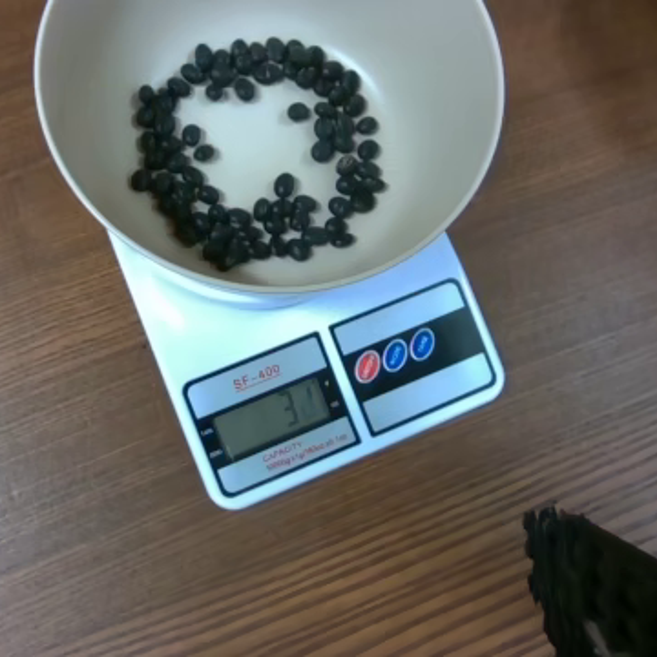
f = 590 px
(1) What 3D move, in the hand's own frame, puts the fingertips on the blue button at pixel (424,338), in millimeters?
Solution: Measured from the fingertips in the gripper's own frame, the blue button at pixel (424,338) lies 74 mm right, 55 mm down and 180 mm forward.
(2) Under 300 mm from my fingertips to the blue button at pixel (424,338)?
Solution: yes
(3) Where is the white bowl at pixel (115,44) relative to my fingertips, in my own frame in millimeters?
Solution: The move that takes the tool tip to the white bowl, in its own frame, is 63 mm left, 71 mm up and 199 mm forward.
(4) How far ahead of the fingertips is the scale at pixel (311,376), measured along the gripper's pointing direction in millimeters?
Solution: The forward offset of the scale from the gripper's fingertips along the approach axis is 165 mm.
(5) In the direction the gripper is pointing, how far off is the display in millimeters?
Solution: Moving straight along its axis, the tool tip reaches the level of the display after 157 mm.
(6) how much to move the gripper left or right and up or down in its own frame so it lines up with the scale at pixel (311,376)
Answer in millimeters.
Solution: To line the gripper up with the scale at pixel (311,376) in its own frame, it should move 19 mm right and 67 mm down.
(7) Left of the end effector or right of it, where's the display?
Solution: Measured against the claw, the display lies right.
